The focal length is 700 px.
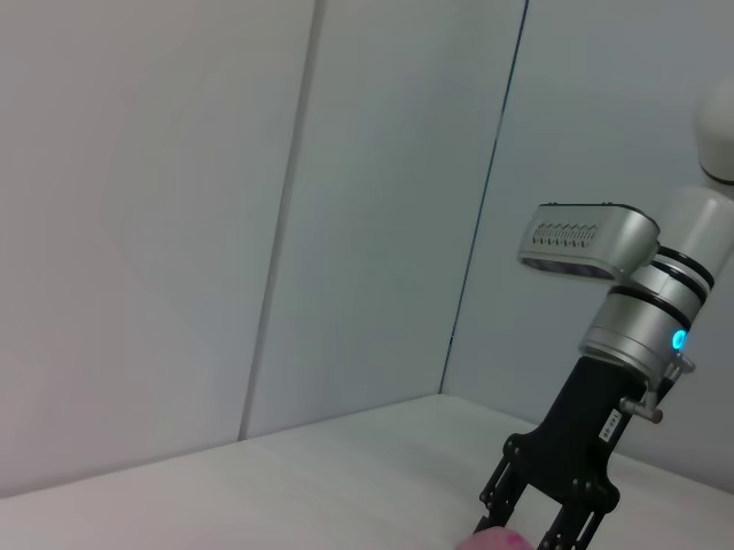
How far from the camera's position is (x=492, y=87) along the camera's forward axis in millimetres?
913

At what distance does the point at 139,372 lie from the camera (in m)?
0.538

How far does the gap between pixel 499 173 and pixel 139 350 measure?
1.922ft

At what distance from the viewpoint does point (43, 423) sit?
1.581 feet

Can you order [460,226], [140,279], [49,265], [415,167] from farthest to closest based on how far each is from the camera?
[460,226] > [415,167] > [140,279] > [49,265]

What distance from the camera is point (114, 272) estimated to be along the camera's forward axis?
499 mm

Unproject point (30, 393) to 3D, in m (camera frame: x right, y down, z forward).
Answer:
(-0.218, 0.077, 0.469)

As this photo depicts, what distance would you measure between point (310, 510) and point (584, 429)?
21.6 centimetres

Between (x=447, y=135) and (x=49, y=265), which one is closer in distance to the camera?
(x=49, y=265)

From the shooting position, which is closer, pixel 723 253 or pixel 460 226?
pixel 723 253

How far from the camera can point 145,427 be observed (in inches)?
21.84

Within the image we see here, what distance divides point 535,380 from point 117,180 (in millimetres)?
622

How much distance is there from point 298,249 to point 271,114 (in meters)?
0.132

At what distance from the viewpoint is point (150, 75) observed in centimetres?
48.7

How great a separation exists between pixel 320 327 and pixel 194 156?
24.6 centimetres

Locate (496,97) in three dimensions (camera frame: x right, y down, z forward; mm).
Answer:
(181, -239, 929)

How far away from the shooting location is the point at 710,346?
816mm

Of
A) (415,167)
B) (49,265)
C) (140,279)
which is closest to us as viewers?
(49,265)

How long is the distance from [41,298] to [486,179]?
644mm

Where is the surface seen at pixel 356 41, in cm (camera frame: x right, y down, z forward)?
(-0.3, -22.3, 66.1)

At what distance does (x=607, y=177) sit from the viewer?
87.7cm

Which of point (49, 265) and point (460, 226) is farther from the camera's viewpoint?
point (460, 226)

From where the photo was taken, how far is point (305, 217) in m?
0.656
